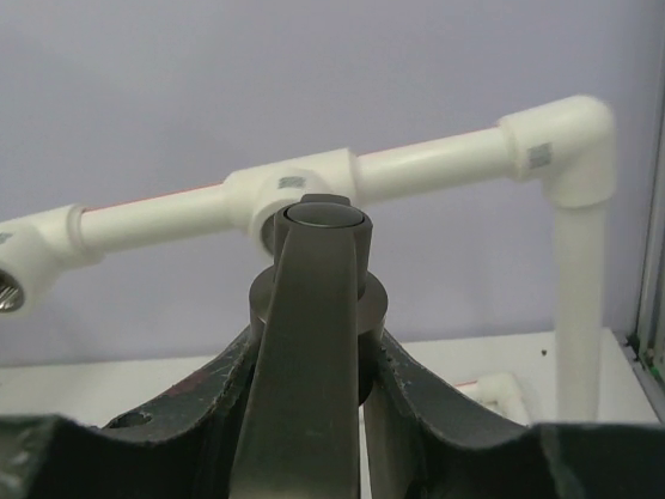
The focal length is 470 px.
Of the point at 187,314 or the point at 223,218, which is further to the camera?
the point at 187,314

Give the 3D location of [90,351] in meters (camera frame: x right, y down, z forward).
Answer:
(-0.440, 0.185, 0.837)

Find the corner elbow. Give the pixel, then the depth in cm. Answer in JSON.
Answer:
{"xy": [575, 133], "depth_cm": 21.3}

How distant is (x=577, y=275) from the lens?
0.267 meters

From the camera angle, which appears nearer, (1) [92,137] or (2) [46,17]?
(2) [46,17]

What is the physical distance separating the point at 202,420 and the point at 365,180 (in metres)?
0.168

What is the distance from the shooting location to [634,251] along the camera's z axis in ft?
1.921

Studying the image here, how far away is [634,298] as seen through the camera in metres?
0.614

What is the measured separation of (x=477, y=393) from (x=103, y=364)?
0.644 m

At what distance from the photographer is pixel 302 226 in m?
0.133

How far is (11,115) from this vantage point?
63.7 cm

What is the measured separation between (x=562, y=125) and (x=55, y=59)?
0.614 metres

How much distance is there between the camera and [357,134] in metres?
0.577

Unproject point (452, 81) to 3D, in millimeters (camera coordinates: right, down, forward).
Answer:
(134, -187, 530)

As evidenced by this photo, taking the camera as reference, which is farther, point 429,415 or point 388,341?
point 388,341

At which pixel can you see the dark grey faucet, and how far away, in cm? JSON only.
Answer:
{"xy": [312, 277], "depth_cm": 11.4}

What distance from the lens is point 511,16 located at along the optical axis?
49.0 cm

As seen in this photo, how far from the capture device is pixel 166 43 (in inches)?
22.04

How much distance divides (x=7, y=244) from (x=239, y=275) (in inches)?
19.05
